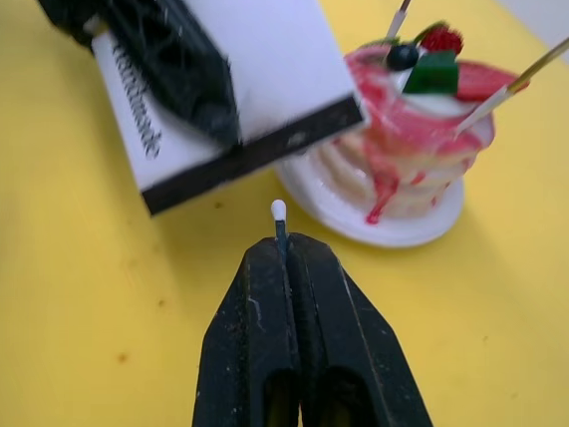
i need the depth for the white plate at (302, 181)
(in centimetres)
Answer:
Roughly 21.9 centimetres from the viewpoint.
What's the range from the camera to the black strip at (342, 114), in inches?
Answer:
I'd estimate 5.1 inches.
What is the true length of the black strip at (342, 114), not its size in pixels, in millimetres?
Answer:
Roughly 81 millimetres.
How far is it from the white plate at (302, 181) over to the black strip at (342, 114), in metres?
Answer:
I'd say 0.092 metres.
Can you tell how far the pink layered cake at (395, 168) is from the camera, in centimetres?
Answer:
18.5 centimetres from the camera.
